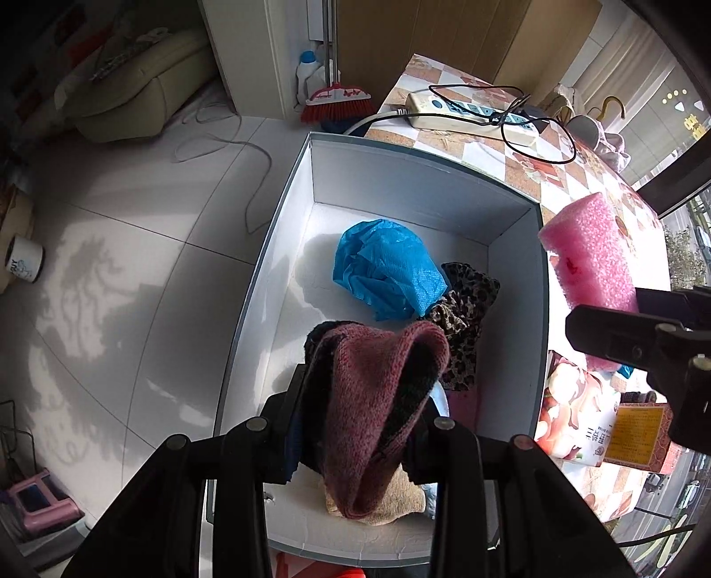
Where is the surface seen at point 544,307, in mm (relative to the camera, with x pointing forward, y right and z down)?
(165, 145, 3)

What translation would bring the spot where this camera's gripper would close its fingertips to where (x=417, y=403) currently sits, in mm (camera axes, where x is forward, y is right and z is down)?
(-53, 21, -4)

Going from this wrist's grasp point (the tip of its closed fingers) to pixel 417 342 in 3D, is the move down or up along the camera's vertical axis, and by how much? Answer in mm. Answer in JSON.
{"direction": "up", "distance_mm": 22}

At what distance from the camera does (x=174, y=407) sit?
0.73 meters

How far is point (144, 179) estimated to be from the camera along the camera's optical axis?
91.9 centimetres

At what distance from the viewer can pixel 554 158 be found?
333 mm

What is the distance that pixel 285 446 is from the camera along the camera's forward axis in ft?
0.23

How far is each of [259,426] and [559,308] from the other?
35.2 centimetres

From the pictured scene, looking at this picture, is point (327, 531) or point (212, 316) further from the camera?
point (212, 316)

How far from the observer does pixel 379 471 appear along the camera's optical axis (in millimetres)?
72

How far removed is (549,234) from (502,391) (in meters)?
0.16

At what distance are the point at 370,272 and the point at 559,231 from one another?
0.15 meters

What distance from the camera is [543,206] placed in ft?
0.99

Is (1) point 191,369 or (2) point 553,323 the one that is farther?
(1) point 191,369

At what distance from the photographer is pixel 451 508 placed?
4.7cm

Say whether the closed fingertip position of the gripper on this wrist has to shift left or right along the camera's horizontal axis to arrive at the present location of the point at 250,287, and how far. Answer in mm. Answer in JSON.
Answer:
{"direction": "left", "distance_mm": 58}

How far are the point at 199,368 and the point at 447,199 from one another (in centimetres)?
84.0

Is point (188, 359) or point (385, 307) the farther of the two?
point (188, 359)

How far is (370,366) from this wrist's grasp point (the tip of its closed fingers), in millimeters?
52

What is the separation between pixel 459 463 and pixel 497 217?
23.7cm

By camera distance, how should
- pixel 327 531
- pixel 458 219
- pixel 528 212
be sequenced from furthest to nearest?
pixel 458 219 > pixel 528 212 > pixel 327 531

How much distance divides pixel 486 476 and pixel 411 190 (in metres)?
0.23

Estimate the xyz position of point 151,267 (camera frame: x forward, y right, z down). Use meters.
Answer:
(0.831, -0.746, -0.133)

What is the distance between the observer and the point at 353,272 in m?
0.22

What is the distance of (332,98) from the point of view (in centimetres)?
82.5

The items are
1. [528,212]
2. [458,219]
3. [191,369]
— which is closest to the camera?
[528,212]

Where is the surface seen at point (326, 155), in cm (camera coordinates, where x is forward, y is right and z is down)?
(20.5, -1.9, -12.4)
